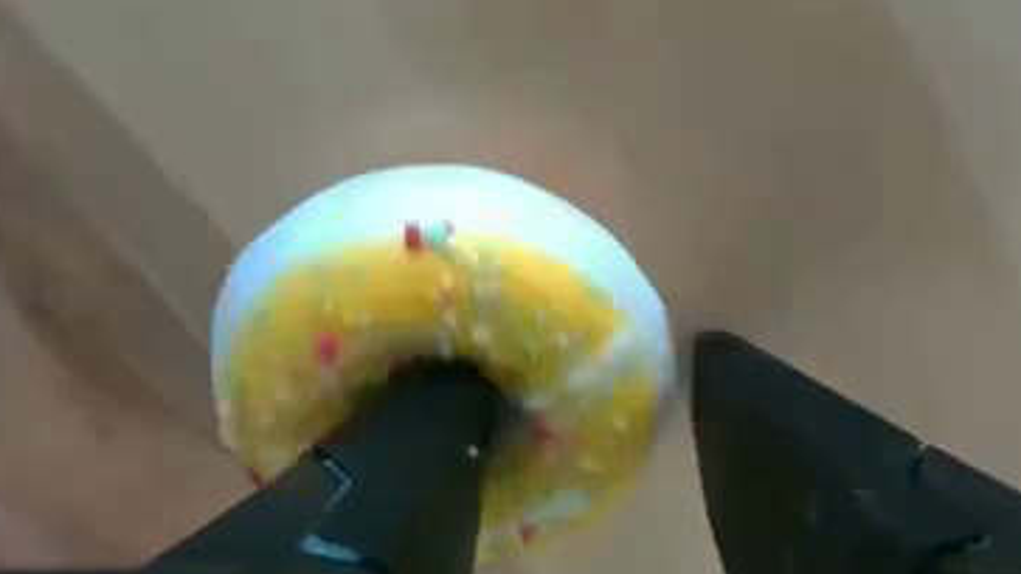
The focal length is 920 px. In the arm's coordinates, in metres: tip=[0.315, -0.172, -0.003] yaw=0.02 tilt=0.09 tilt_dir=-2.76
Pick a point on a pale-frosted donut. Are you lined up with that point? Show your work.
Pale-frosted donut: at (431, 260)
Spot straight below the gripper: (612, 387)
Gap right in the image ≈ -0.019 m
Gap up in the image ≈ 0.020 m
Image right, in the arm's axes = (cos(yaw), sin(yaw)) = (cos(0.02), sin(0.02)) = (1.000, 0.020)
Image up, in the arm's axes = (-sin(yaw), cos(yaw)) = (-0.020, 1.000)
Move = gap right × image right + gap up × image up = -0.019 × (1.000, 0.020) + 0.020 × (-0.020, 1.000) = (-0.019, 0.020) m
Goal = tip + move = (0.315, -0.172) + (-0.019, 0.020) = (0.296, -0.152) m
Distance to move = √((-0.019)² + 0.020²) = 0.028 m
Lined up (within 0.02 m)? 0.028 ≥ 0.02, so no
